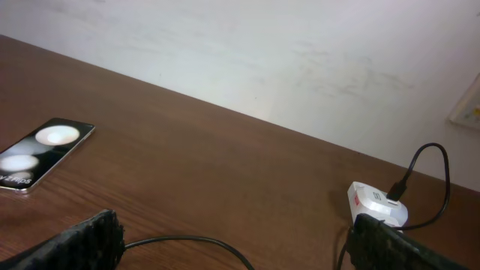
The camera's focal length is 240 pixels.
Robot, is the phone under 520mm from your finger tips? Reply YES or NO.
YES
